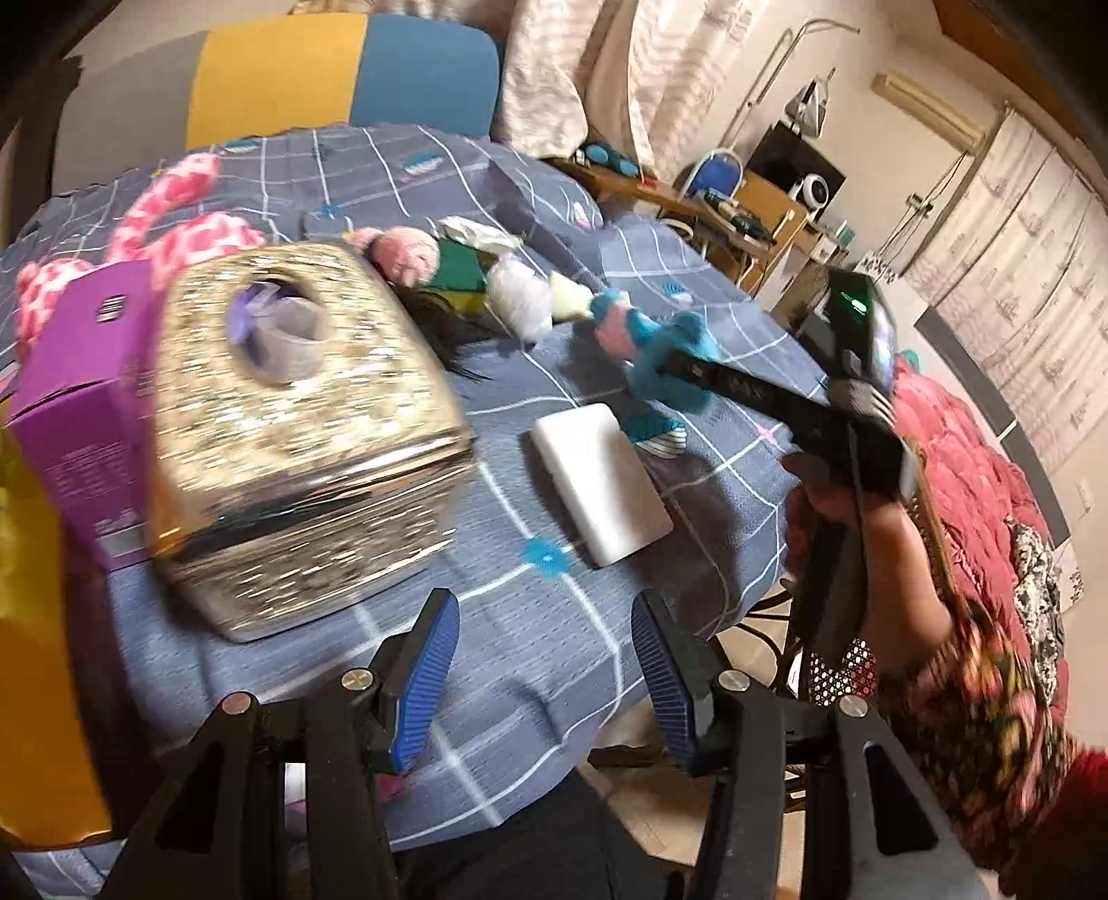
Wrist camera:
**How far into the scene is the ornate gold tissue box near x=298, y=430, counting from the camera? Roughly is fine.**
about 11 cm

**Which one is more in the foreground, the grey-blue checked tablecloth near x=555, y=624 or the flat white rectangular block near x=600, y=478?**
the grey-blue checked tablecloth

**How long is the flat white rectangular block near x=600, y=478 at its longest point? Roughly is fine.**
about 10 cm

